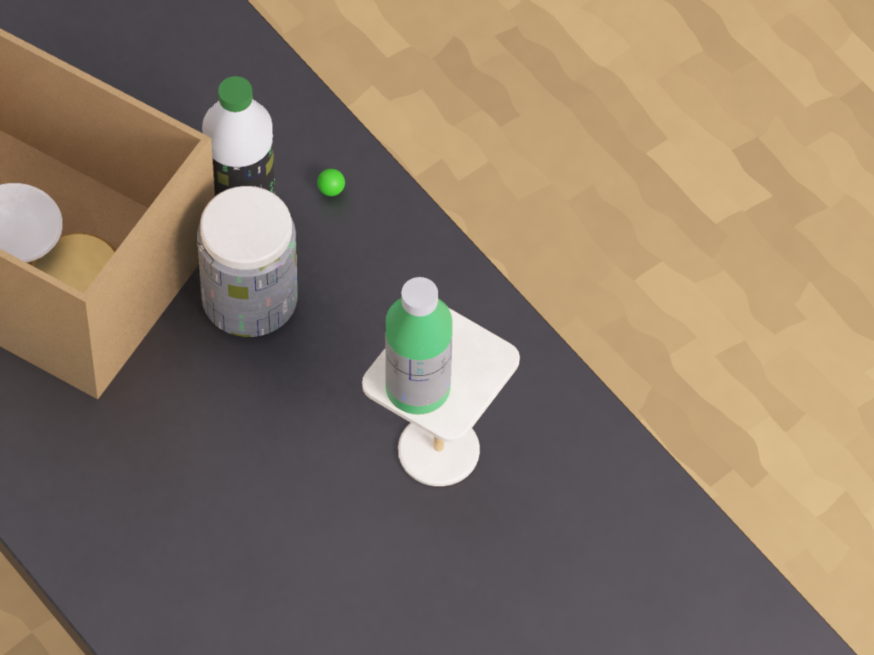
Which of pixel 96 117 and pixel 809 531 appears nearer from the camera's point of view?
pixel 96 117

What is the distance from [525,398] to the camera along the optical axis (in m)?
3.528

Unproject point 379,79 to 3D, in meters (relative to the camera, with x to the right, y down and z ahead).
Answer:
(-0.067, -0.289, 4.550)

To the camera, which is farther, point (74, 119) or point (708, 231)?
point (708, 231)

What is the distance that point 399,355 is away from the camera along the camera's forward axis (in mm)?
3272

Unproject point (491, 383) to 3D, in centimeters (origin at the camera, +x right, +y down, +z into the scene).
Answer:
(4.7, 4.8, 336.5)

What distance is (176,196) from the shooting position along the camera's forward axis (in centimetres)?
345.6

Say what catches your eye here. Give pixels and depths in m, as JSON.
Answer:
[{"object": "jar", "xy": [247, 261], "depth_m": 3.447}, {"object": "ball", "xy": [330, 182], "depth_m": 3.617}]

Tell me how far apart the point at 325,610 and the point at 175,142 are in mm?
443

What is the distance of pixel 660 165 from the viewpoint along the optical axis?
14.747ft

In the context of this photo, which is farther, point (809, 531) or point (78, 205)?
point (809, 531)

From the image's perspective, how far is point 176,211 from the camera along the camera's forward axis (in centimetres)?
347.3

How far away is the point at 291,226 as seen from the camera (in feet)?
11.411

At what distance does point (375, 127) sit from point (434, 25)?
160 mm

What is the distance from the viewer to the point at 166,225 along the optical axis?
3467mm

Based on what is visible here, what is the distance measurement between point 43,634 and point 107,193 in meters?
0.719

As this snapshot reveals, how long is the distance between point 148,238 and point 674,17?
1309 millimetres

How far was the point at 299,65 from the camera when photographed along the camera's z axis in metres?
3.712
